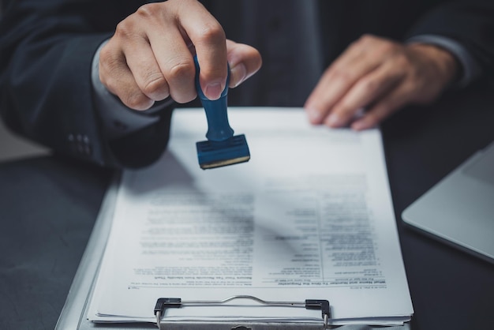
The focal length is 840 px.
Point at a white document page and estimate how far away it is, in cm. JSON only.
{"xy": [258, 226], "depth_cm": 62.2}
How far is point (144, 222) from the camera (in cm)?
62.8
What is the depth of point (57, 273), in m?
0.611
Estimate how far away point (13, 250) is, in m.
0.634
